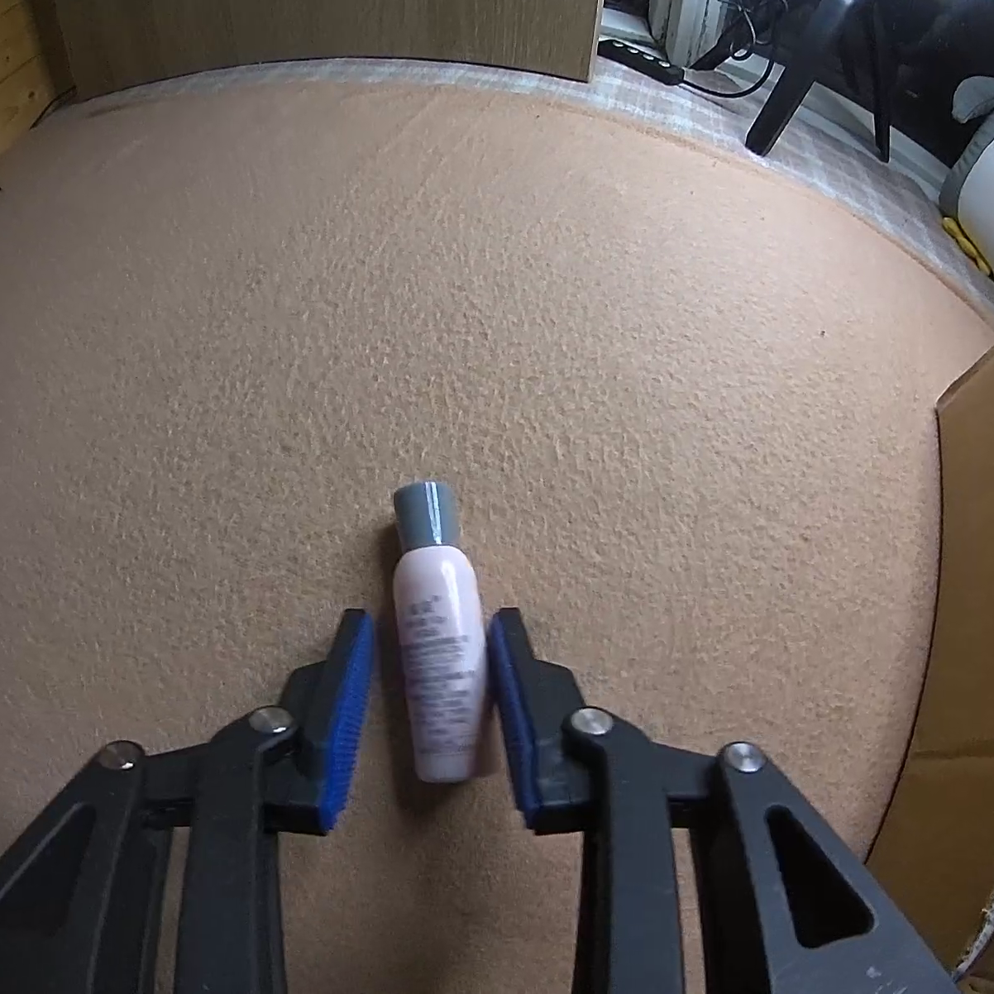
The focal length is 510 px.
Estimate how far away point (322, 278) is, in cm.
17.8
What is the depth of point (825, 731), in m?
0.105
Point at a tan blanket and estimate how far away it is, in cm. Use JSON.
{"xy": [427, 291], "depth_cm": 17.1}
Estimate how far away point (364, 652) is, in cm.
10.9
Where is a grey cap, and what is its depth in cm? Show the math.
Position in the image: (427, 518)
Endpoints: (422, 481), (430, 545)
Apparent size = √((430 − 422)² + (545 − 481)²) = 64 px
Real size ≈ 1.6 cm
Depth = focal length × real size / apparent size = 510 × 1.6 / 64 = 12.8 cm
